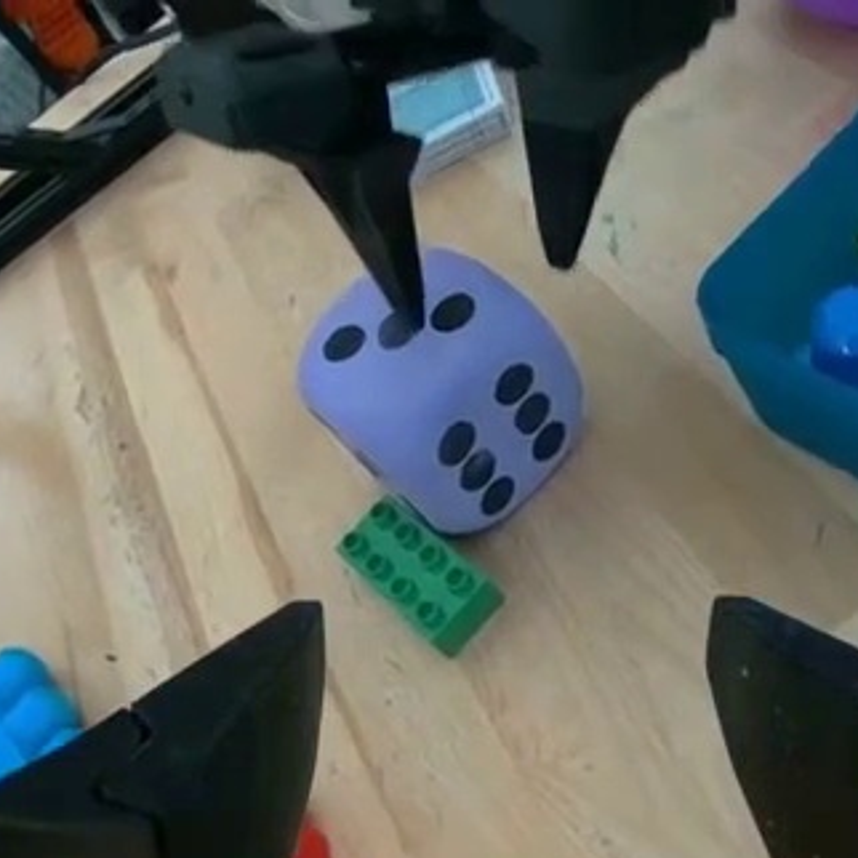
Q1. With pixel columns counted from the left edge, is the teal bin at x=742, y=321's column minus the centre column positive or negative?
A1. positive

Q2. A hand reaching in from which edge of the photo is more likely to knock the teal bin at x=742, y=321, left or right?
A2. right

